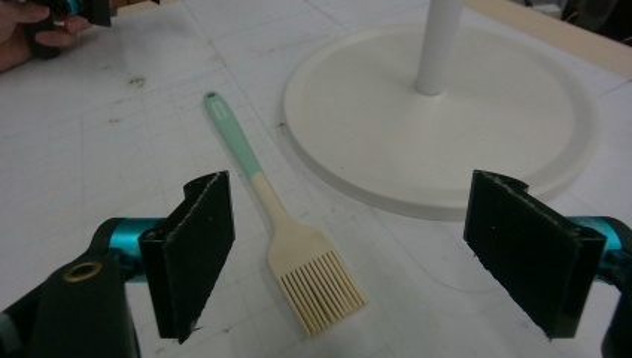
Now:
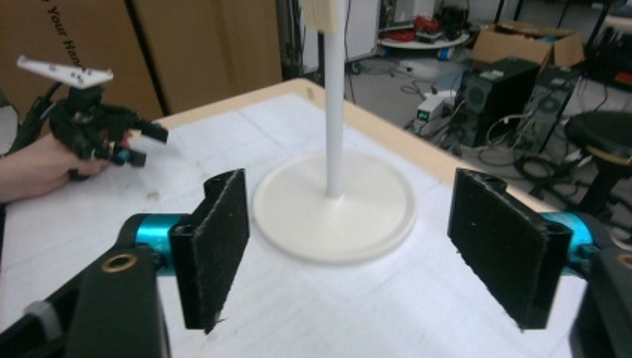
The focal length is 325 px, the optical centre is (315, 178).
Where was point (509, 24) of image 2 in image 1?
out of view
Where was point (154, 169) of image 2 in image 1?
[145, 47]
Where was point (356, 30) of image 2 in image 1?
out of view
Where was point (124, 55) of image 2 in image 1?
out of view
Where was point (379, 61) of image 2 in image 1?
out of view
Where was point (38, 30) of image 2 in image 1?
out of view
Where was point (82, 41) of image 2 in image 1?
out of view
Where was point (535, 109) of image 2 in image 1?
out of view
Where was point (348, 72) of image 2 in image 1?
out of view
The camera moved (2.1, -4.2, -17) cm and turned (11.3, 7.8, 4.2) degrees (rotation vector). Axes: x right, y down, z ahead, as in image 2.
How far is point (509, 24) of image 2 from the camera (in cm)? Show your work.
Same point in image 1: out of view, so can't triangulate
Depth ≈ 262.8 cm
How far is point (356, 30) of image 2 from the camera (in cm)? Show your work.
Same point in image 1: out of view, so can't triangulate
Depth ≈ 260.7 cm
